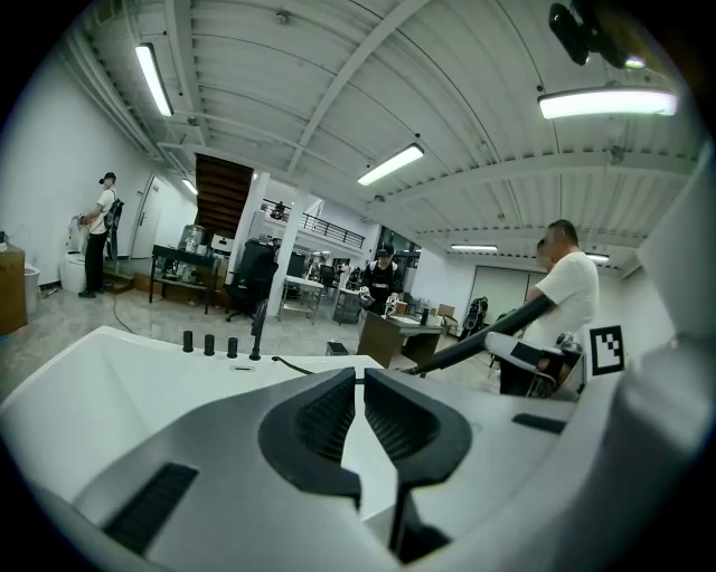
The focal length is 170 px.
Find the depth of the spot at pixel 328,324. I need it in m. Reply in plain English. Looks like 3.56 meters.
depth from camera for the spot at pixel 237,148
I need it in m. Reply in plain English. Maybe 2.17 meters.
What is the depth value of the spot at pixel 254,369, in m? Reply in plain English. The spot at pixel 254,369 sits about 0.64 meters away.
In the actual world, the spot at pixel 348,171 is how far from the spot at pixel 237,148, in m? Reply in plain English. They're about 2.12 meters apart.
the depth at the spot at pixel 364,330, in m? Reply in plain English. Close to 1.81 meters.
